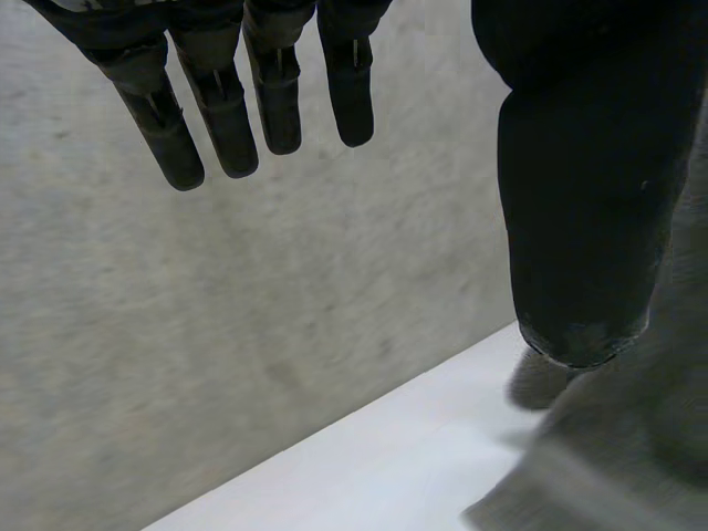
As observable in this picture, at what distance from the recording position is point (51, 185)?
515mm

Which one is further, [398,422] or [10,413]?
[398,422]

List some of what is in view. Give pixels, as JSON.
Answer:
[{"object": "towel", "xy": [620, 466]}]

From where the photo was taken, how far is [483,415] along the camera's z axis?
58.4 centimetres

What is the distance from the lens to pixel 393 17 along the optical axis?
78.0 cm

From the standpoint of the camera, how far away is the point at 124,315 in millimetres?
544

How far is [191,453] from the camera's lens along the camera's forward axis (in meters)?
0.572

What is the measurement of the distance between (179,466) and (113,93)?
49.1 cm

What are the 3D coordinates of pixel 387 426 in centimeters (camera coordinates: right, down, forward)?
(4.7, 22.5, 62.0)

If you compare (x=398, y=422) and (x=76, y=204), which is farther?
(x=398, y=422)

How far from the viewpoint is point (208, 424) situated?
23.01 inches

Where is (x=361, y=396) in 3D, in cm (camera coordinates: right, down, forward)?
(1.0, 20.6, 70.1)

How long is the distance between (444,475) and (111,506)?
15.87 inches

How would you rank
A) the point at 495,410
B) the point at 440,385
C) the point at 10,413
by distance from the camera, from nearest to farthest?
the point at 10,413 → the point at 495,410 → the point at 440,385

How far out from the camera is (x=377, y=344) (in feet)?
2.369

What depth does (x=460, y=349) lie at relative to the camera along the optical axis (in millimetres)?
808

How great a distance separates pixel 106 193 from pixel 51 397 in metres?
0.253

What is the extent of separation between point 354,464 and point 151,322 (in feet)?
1.046
